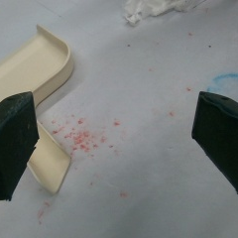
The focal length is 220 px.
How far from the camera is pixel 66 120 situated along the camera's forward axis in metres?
0.193

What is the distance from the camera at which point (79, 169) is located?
16.6cm

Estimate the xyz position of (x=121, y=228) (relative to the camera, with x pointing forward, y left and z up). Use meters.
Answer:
(0.141, -0.001, -0.072)

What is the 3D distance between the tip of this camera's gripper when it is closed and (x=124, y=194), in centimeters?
7.3

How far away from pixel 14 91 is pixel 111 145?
0.128m

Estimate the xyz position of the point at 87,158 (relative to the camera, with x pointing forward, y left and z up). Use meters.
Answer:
(0.170, 0.025, -0.031)

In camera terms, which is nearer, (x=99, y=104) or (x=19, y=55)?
(x=99, y=104)

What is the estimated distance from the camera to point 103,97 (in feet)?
0.657

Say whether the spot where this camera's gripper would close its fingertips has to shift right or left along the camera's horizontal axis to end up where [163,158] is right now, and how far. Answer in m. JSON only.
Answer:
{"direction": "right", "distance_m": 0.035}

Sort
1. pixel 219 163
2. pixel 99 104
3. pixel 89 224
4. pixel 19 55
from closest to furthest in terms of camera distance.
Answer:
pixel 219 163
pixel 89 224
pixel 99 104
pixel 19 55

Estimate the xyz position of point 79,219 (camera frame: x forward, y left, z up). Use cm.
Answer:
(14.7, 2.7, -7.0)

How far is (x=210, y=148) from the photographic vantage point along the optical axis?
0.095 meters

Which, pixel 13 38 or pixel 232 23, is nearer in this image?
pixel 232 23

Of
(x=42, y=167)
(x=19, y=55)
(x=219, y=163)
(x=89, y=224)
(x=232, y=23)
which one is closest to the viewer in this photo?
(x=219, y=163)

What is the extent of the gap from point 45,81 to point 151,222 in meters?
0.146

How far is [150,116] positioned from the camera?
18.2 centimetres

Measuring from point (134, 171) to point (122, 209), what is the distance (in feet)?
0.093

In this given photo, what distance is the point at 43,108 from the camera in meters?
0.205

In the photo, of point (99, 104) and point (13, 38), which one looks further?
point (13, 38)

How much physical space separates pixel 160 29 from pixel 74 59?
9.9 cm

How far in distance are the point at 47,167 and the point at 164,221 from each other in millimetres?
97

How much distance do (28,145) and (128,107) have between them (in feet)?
0.362

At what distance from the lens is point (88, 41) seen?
0.814 ft

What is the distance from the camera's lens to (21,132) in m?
0.086

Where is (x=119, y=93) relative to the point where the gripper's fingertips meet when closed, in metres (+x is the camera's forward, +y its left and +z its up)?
(0.092, -0.003, 0.019)

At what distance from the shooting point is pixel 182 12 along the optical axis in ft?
0.810

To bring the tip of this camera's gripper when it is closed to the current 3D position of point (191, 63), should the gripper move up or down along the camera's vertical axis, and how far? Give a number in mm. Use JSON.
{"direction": "up", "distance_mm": 48}
